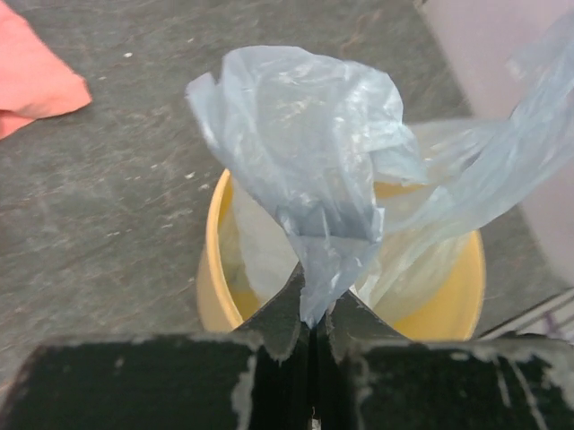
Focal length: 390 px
What distance separates the bin at (213,270) from the camera?
It's roughly 26.0 centimetres from the lens.
Estimate depth: point (396,47).
Close to 77.5 centimetres.
For point (244,26) and point (131,216), whose distance to the camera is larger?
Point (244,26) is more distant.
Out of point (19,148) and point (221,297), which one is the farther away?
Farther: point (19,148)
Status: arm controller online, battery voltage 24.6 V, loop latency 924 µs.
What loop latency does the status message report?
924 µs
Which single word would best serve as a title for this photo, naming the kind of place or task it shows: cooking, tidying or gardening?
Tidying
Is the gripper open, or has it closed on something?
The gripper is closed, pinching a thin, pale plastic bag.
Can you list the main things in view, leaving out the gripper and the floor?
Plastic bag, yellow bin, pink fabric
